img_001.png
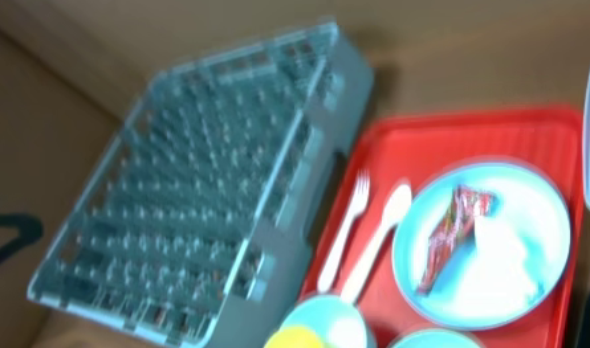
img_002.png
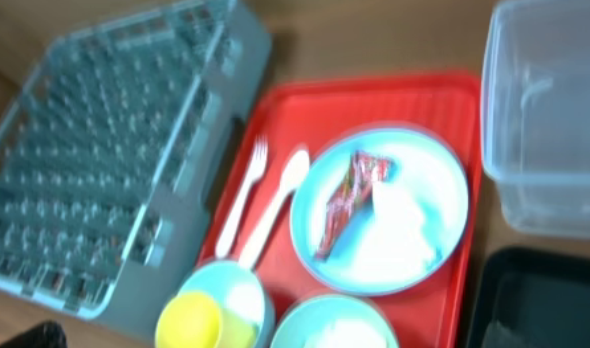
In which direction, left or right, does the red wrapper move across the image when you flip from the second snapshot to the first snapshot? right
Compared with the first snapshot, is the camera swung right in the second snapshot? yes
